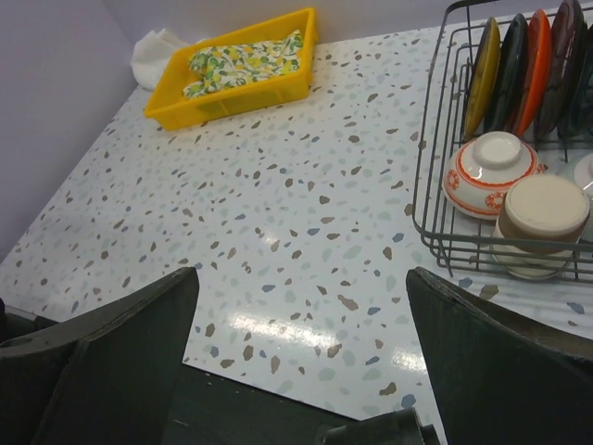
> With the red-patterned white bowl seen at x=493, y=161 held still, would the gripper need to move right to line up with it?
Yep.
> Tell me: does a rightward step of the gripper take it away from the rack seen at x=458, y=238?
Nope.
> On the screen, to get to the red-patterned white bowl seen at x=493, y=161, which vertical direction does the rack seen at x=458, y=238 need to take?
up
